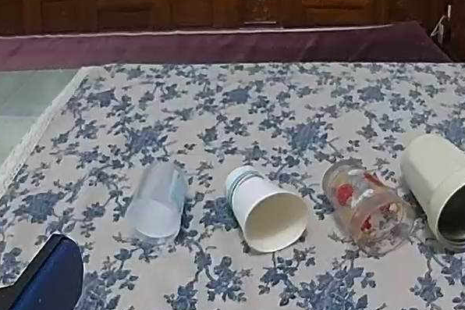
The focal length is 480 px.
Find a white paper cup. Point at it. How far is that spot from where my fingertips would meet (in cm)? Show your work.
Where the fingertips would meet: pixel (275, 225), depth: about 13.1 cm
White paper cup: pixel (270, 216), depth: about 47.0 cm
Ahead = object depth - fingertip depth = 47.0 - 13.1 = 33.9 cm
Right of the fingertips: about -0.6 cm
Down from the fingertips: about 8.1 cm
Distance = sqrt(ahead^2 + right^2 + down^2) = sqrt(33.9^2 + (-0.6)^2 + 8.1^2) = 34.9 cm
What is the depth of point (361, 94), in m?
0.829
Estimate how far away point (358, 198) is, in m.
0.468
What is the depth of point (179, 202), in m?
0.496
